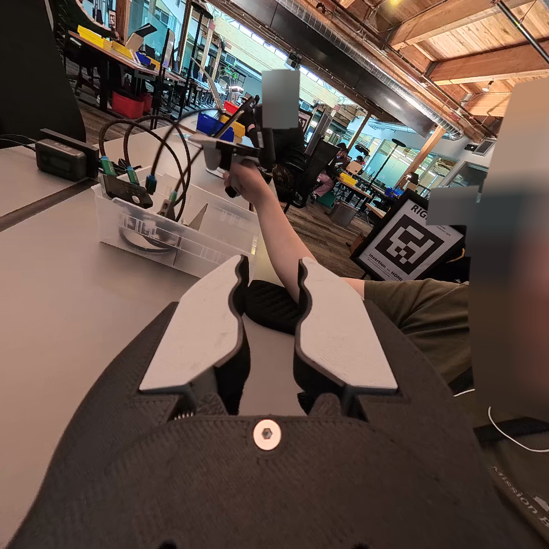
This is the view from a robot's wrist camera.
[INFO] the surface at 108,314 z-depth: 0.320 m
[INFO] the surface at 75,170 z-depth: 0.513 m
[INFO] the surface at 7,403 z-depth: 0.211 m
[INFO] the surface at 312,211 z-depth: 4.338 m
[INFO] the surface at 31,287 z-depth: 0.302 m
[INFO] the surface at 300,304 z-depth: 0.109 m
